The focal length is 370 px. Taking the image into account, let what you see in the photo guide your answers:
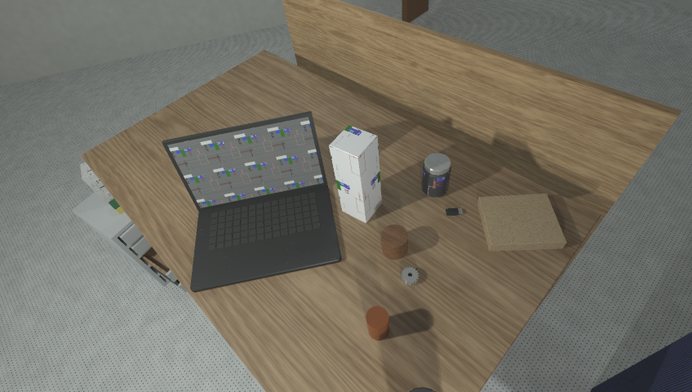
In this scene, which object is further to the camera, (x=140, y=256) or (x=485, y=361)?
(x=140, y=256)

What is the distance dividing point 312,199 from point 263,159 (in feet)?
0.501

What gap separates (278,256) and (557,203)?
2.110 ft

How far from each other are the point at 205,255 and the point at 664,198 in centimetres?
201.8

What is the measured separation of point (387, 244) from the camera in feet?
2.503

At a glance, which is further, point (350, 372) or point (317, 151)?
point (317, 151)

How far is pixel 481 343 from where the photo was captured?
0.671 meters

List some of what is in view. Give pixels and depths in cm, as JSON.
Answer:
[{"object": "laptop", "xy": [256, 200], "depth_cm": 93.4}, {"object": "jar", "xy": [436, 175], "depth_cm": 82.9}, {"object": "box", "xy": [357, 172], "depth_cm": 73.6}, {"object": "cylinder", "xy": [378, 322], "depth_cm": 65.1}]

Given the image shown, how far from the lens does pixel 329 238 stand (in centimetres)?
83.6

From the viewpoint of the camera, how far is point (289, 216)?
0.889 m

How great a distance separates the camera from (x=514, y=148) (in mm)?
1043

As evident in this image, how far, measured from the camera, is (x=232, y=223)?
0.895 metres

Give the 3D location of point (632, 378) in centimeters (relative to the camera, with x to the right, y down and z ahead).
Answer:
(77.1, 49.0, 99.2)

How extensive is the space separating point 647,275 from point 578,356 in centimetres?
48.7

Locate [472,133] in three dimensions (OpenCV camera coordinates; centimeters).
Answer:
(38.6, -19.0, 112.1)

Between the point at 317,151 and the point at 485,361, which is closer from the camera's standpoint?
the point at 485,361

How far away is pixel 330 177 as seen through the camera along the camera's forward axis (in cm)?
97.0

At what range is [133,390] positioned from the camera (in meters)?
1.454
